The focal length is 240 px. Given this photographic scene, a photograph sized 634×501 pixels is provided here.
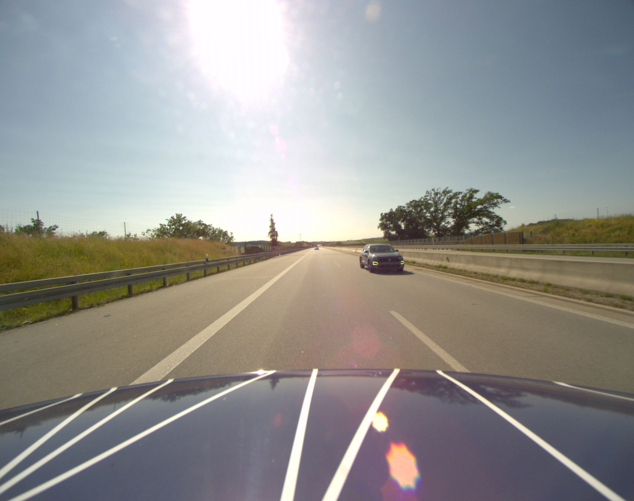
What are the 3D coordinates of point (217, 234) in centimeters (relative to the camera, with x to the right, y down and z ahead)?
(-2814, -461, 6777)

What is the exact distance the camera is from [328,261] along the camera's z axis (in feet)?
78.6

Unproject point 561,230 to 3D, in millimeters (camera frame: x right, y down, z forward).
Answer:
(25834, -2074, 25606)

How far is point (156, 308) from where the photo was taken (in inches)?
275

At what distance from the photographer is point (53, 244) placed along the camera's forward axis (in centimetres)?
1130

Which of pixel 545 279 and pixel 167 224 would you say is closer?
pixel 545 279

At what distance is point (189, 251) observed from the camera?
71.9 feet

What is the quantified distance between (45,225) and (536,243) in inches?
3604

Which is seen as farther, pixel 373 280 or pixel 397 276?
pixel 397 276

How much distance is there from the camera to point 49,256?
410 inches

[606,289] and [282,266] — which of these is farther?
[282,266]

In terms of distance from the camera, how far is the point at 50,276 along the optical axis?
30.4ft

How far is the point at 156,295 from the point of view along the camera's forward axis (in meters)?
9.14

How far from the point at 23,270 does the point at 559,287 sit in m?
17.9

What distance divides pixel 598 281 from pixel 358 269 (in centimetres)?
1021

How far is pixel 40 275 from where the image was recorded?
8.94 metres

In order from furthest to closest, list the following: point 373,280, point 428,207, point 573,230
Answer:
point 428,207, point 573,230, point 373,280

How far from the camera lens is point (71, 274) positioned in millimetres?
9613

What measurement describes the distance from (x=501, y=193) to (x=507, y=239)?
35.5 metres

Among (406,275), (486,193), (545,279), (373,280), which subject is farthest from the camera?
(486,193)

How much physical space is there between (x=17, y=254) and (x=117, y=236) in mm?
7920

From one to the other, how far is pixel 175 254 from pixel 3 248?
988cm

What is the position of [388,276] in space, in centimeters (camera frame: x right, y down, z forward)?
(343, 126, 1162)
